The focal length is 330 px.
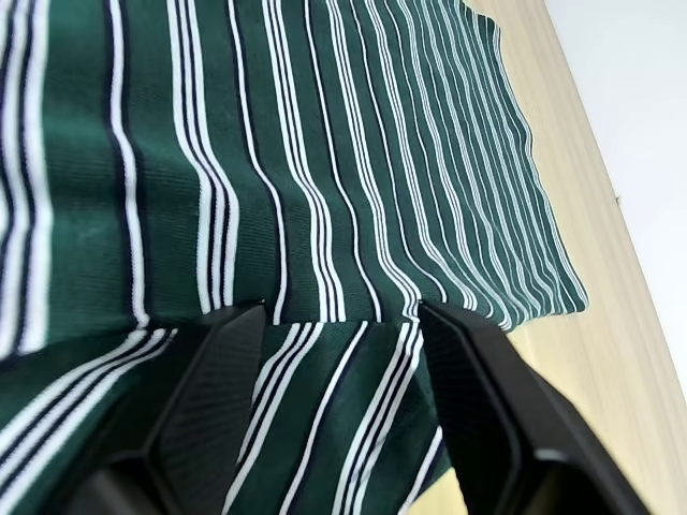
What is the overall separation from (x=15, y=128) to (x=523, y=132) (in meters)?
0.370

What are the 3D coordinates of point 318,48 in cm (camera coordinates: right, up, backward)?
(-1.2, 10.5, -15.1)

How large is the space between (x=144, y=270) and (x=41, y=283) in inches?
0.78

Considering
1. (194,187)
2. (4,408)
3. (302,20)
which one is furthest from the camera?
(302,20)

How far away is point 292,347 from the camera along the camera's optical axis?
10.0 centimetres

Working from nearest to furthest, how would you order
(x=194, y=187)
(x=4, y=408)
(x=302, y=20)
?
1. (x=4, y=408)
2. (x=194, y=187)
3. (x=302, y=20)

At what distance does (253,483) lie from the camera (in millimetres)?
88

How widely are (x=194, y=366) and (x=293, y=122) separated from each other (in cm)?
10.5

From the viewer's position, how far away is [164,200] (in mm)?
87

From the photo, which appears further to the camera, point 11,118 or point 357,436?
point 357,436

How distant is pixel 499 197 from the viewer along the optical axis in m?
0.246

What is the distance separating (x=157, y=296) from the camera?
8.4cm

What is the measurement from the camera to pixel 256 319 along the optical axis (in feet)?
0.288

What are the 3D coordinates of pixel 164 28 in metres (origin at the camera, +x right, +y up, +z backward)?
(-0.056, 0.078, -0.102)

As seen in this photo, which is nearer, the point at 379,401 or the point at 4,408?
the point at 4,408

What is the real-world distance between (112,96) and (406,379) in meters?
0.124

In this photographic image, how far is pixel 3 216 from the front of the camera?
68 millimetres

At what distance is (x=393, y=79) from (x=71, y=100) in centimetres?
16.0

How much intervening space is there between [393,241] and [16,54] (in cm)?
13.1

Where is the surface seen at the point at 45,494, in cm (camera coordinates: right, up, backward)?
(-5.7, -4.2, -6.1)

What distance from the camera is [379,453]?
0.105 metres

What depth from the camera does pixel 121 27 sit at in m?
0.093

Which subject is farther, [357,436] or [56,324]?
[357,436]
